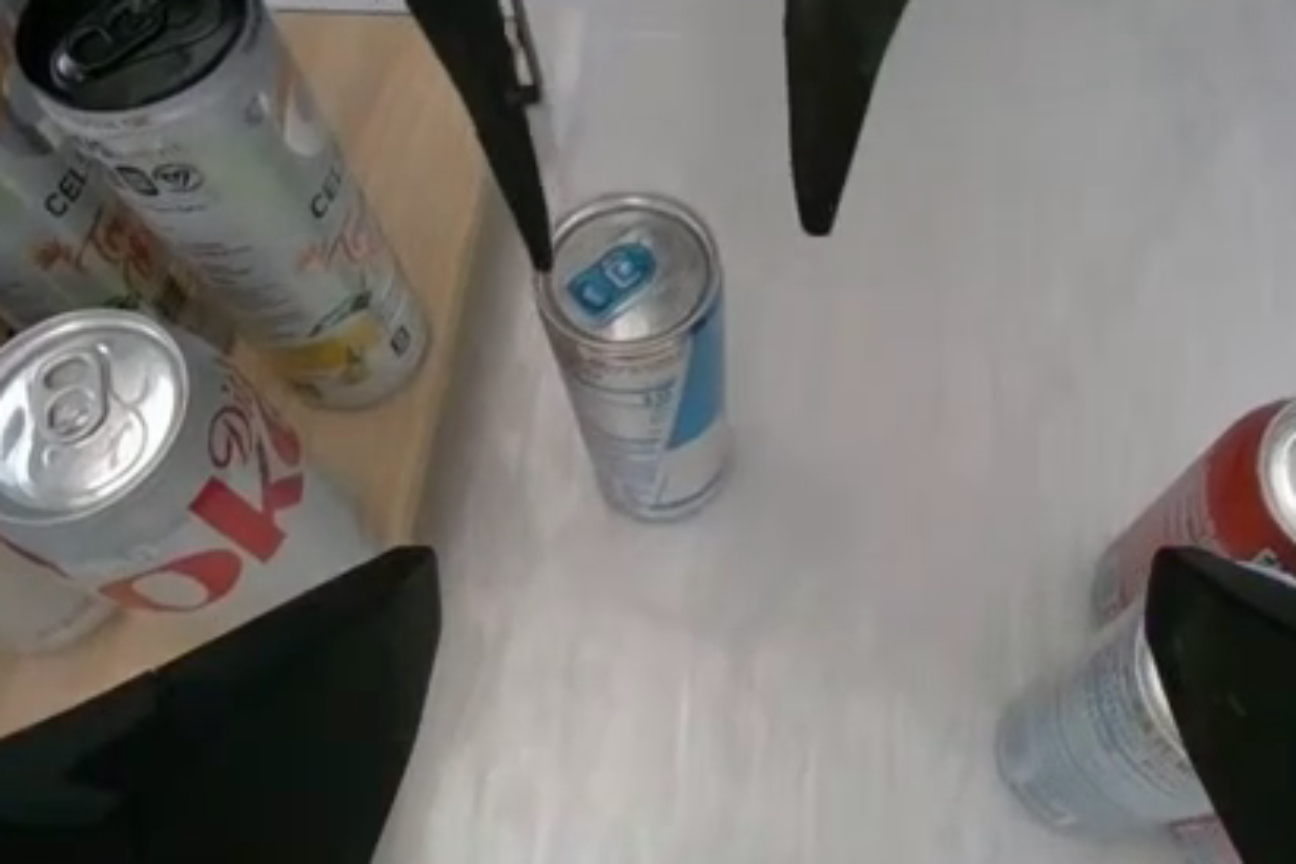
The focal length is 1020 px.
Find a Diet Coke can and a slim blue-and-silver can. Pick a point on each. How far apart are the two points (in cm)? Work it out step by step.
Diet Coke can: at (130, 465), depth ≈ 22.2 cm
Slim blue-and-silver can: at (629, 291), depth ≈ 25.9 cm
Difference across the image ≈ 11.5 cm
Depth difference = 25.9 - 22.2 = 3.7 cm
Distance = √(difference across the image² + depth difference²) = √(11.5² + 3.7²) = 12.1 cm
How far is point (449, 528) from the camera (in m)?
0.39
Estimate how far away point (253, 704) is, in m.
0.07
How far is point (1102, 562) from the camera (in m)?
0.37
